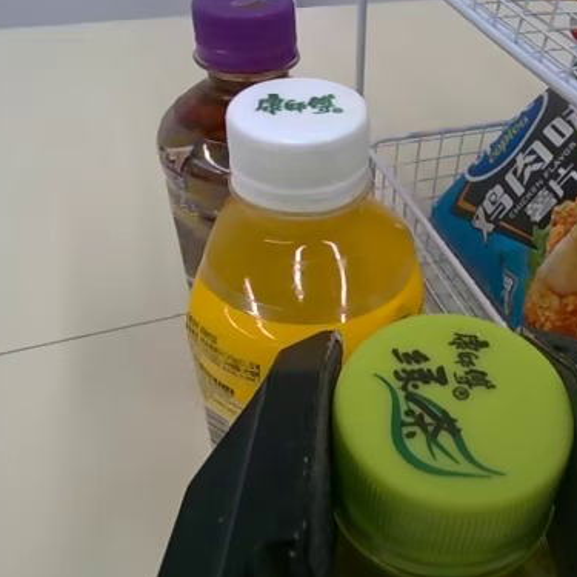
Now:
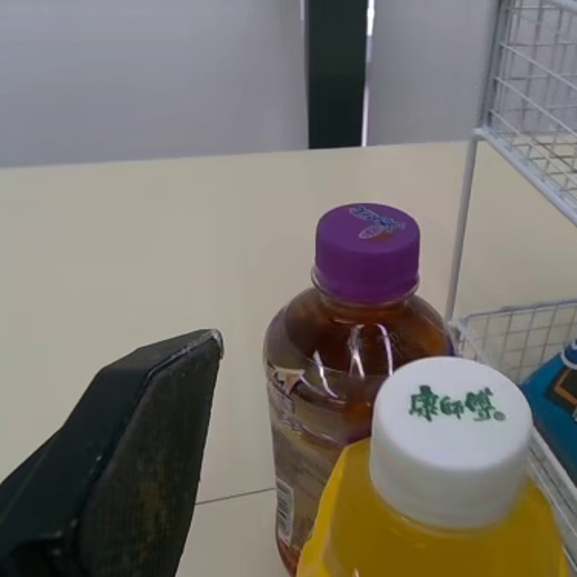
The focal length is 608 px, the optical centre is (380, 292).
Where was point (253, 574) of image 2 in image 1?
[177, 377]
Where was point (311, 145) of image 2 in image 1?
hidden
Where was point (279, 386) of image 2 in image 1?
[171, 167]
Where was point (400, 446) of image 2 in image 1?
[247, 133]
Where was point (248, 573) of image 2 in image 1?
[173, 376]
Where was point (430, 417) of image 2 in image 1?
[274, 112]
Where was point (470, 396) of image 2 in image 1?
[313, 99]
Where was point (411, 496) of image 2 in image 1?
[260, 179]
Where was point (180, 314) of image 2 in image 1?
[96, 165]
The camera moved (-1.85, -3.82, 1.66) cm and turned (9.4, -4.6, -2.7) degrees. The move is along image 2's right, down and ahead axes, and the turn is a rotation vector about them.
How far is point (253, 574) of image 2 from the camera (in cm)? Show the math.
In image 1: (177, 377)
Lens distortion: small
Without the rotation = (177, 377) rotated by (-9.4, 4.6, 2.7) degrees = (218, 470)
Parallax in y = 470 - 574 = -104 px
Pixels from centre = 470 - 292 = 178 px
Depth = (focal length * move down - pixels from centre * move ahead) / parallax = (608 * (-3.82) - 178 * 1.66) / (-104) = (-2322.56 - 295.48) / (-104) = -2618.04 / (-104) = 25.2 cm
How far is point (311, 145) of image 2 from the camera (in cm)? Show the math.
In image 1: hidden, so can't triangulate
Estimated depth ~ 73.7 cm
